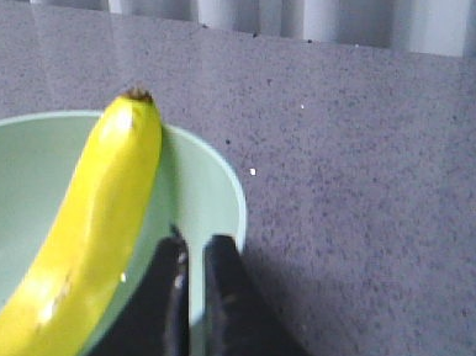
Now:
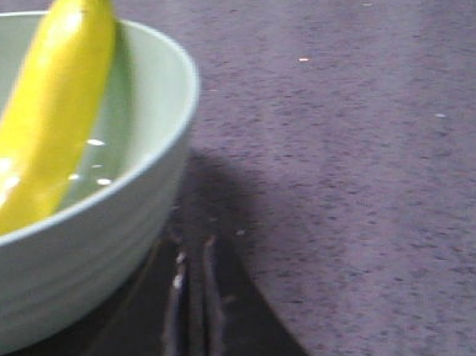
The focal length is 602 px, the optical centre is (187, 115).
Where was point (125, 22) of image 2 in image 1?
[171, 128]
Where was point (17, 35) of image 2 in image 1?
[70, 132]
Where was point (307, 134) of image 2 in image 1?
[348, 227]
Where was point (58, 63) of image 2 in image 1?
[112, 171]
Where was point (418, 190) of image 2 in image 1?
[462, 297]
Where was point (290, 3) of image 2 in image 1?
[326, 73]
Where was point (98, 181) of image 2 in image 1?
hidden
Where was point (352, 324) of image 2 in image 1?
out of view
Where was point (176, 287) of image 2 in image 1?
on the gripper
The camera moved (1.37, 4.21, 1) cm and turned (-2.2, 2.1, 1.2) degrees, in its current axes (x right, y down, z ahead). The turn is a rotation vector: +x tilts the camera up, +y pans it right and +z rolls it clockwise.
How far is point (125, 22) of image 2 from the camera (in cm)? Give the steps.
Same point in image 1: (171, 128)
Lens distortion: small
With the camera's turn undone = (171, 128) rotated by (2.2, -2.1, -1.2) degrees = (149, 105)
Parallax in y = 105 - 22 = 83 px
Pixels from centre = 105 - 115 = -10 px
Depth = (focal length * move down - pixels from centre * move ahead) / parallax = (602 * 4.21 - (-10) * 1) / 83 = (2534.42 - (-10)) / 83 = 2544.42 / 83 = 30.7 cm
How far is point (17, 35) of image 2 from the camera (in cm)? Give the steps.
Same point in image 1: (70, 132)
Lens distortion: small
With the camera's turn undone = (70, 132) rotated by (2.2, -2.1, -1.2) degrees = (47, 112)
Parallax in y = 112 - 35 = 77 px
Pixels from centre = 112 - 115 = -3 px
Depth = (focal length * move down - pixels from centre * move ahead) / parallax = (602 * 4.21 - (-3) * 1) / 77 = (2534.42 - (-3)) / 77 = 2537.42 / 77 = 33.0 cm
